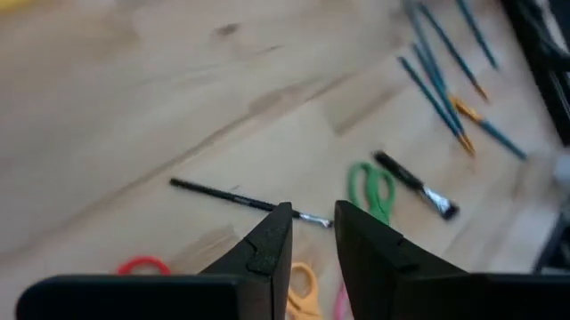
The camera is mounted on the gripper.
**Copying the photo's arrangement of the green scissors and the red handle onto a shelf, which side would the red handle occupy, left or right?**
left

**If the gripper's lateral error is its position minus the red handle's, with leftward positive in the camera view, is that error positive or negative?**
negative

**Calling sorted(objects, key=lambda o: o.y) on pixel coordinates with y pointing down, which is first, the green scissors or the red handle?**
the green scissors

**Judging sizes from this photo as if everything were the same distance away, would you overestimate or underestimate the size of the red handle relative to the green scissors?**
overestimate

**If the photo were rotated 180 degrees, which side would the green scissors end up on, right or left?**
left

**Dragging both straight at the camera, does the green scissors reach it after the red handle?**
yes

